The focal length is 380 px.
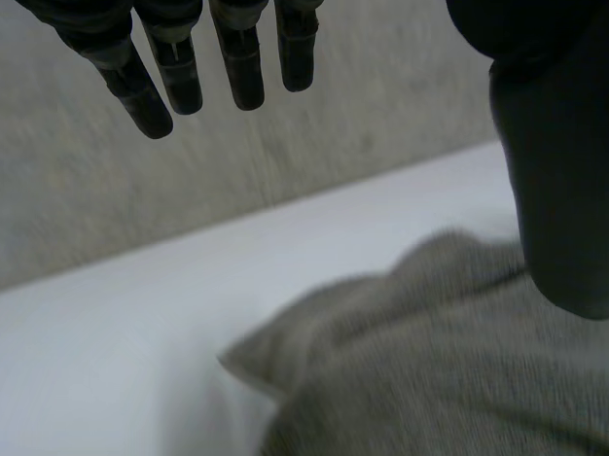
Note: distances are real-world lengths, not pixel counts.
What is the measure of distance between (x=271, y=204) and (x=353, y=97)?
0.247 metres

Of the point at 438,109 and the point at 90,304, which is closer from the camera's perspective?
the point at 90,304

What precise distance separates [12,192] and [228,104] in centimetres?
34.4

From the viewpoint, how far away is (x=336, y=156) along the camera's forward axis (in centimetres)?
72.4

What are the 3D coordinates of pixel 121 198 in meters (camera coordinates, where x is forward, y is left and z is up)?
(0.612, 0.294, 0.047)

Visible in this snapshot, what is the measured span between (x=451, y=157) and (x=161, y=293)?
0.618 metres

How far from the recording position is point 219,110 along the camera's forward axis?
624 mm

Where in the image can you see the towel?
(433, 365)

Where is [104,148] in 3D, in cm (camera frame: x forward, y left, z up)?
(58.2, 30.5, 12.2)

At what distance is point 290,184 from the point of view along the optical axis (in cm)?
70.9

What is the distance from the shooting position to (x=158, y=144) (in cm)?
60.6

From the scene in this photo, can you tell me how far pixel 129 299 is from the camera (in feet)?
1.723

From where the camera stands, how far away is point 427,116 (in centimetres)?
76.9

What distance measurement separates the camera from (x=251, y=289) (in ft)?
1.684

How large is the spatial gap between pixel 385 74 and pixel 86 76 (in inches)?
19.55

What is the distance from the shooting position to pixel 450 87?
2.523 ft
